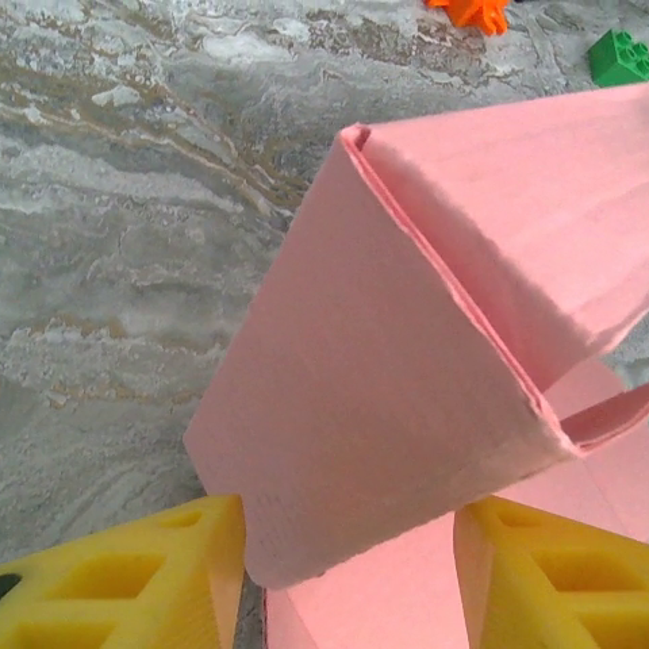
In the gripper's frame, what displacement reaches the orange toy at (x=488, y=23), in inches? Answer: Move the gripper 3.0 in right, 3.8 in up and 10.5 in forward.
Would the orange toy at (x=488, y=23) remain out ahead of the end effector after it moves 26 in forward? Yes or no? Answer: No.
